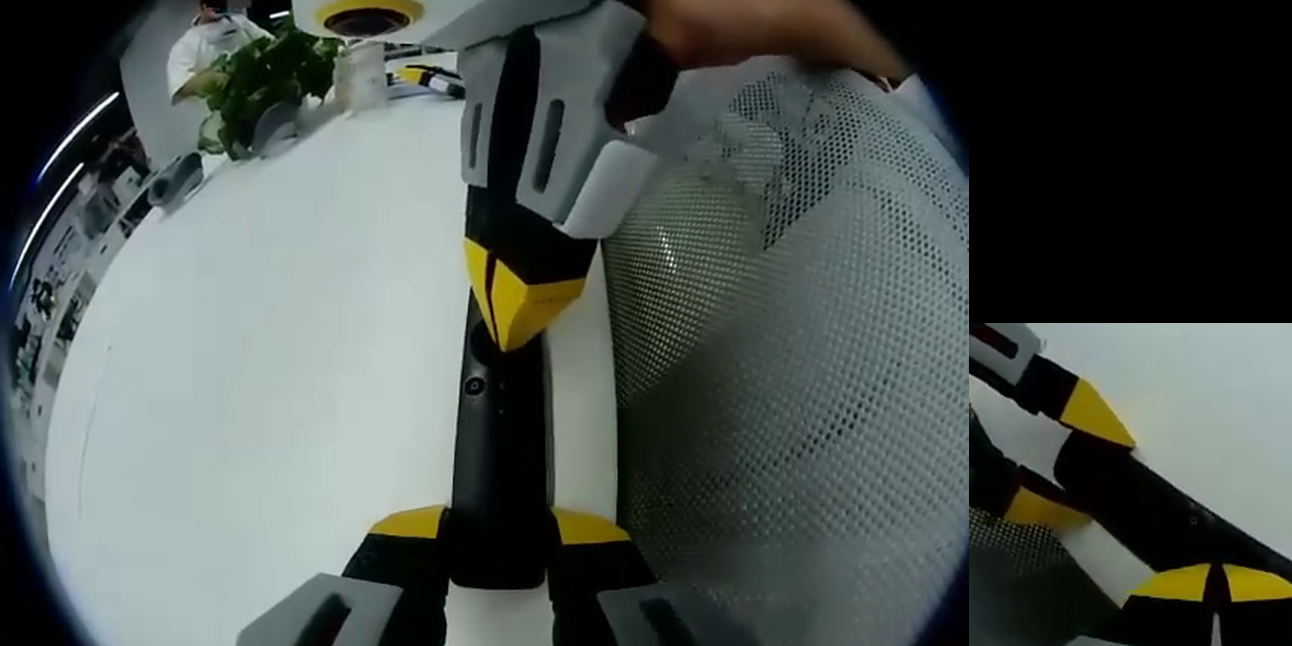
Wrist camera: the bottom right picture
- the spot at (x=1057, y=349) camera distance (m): 0.210
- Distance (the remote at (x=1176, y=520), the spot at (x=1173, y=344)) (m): 0.096
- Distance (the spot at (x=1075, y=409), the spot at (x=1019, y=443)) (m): 0.096
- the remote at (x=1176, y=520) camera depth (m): 0.138
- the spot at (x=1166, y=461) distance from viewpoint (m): 0.158
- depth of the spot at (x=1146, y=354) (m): 0.172
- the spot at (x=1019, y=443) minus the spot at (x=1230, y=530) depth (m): 0.086
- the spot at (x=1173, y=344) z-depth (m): 0.164
